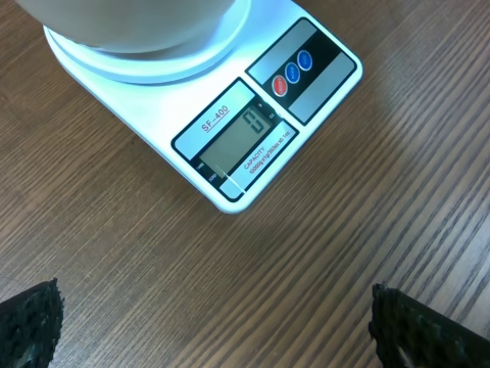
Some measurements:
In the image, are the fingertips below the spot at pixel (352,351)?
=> no
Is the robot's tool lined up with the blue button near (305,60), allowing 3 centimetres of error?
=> no
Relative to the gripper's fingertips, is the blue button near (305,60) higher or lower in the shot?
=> higher
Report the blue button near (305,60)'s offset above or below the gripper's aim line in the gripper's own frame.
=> 4.8 centimetres up
